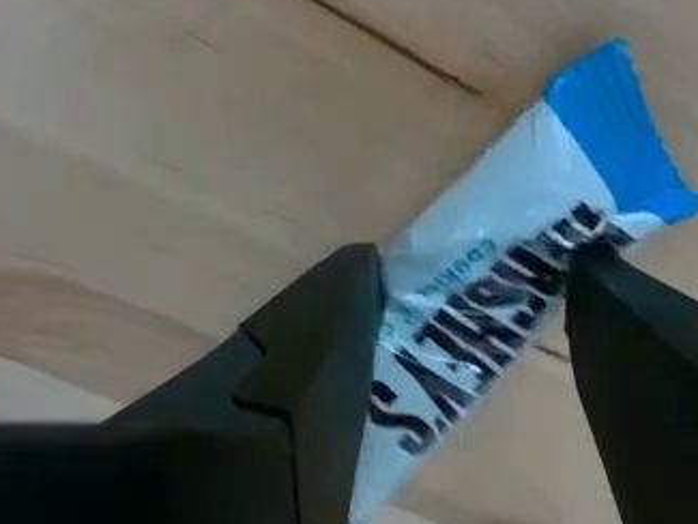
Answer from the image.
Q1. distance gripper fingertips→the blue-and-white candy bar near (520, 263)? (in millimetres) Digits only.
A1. 12

